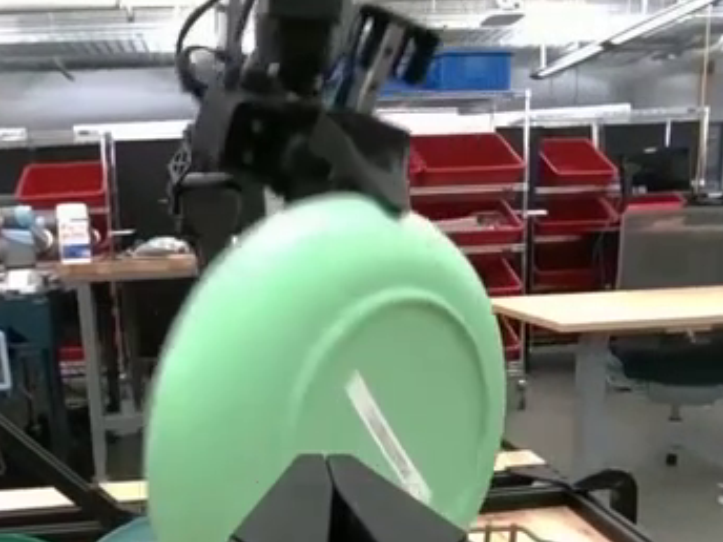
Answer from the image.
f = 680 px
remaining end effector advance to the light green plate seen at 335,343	20 cm
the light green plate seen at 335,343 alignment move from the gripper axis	right by 2 cm; down by 5 cm
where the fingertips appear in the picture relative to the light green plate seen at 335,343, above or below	below
